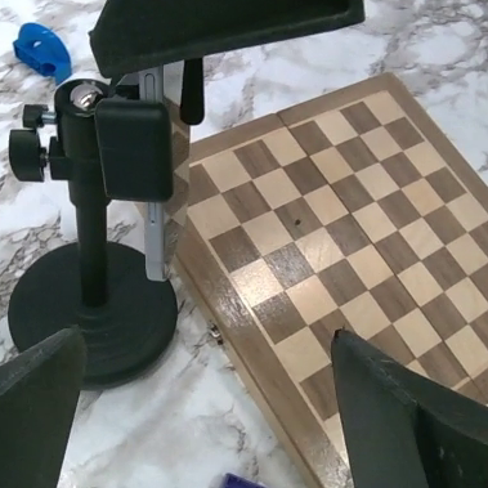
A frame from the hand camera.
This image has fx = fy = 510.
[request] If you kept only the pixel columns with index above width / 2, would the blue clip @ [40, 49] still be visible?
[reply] no
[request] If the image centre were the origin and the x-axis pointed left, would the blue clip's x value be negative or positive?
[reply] positive
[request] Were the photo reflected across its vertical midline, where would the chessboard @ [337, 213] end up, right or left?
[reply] left
